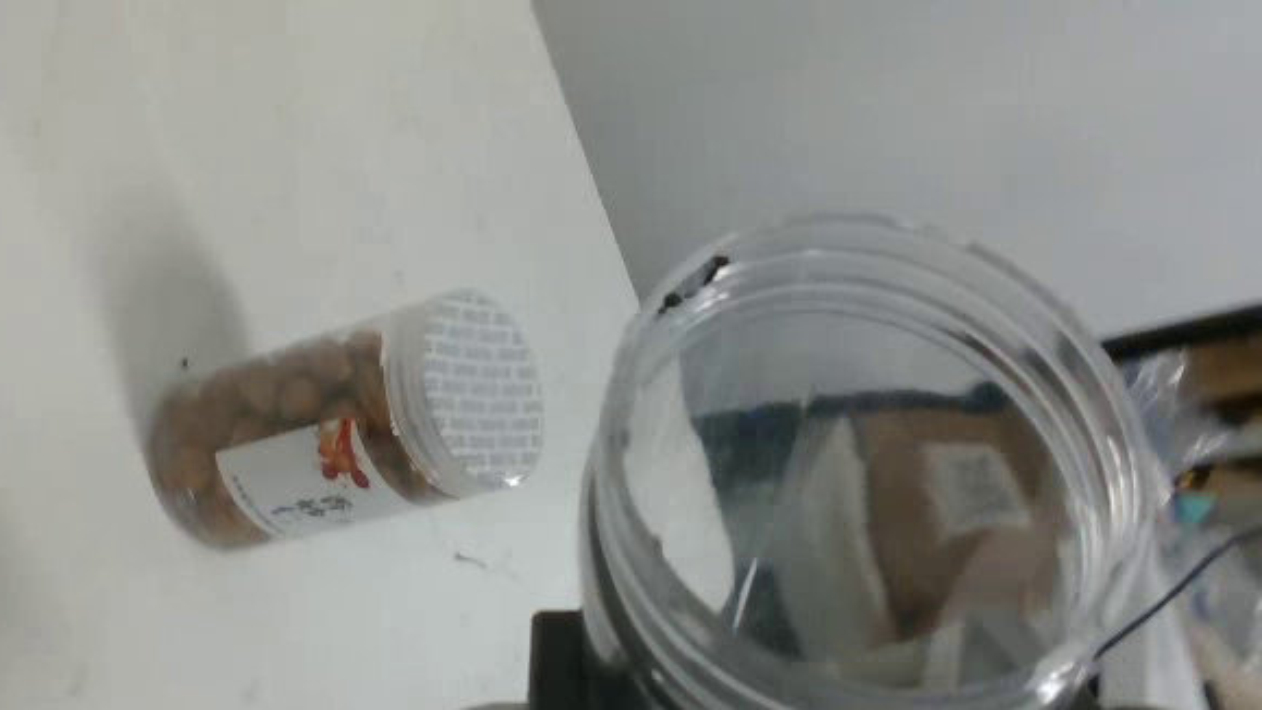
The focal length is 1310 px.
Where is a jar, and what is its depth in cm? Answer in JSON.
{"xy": [406, 408], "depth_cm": 38.9}
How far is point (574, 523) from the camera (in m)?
0.67
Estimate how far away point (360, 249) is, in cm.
56.2
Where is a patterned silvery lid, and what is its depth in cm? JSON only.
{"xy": [480, 364], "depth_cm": 41.2}
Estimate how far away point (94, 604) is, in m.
0.41
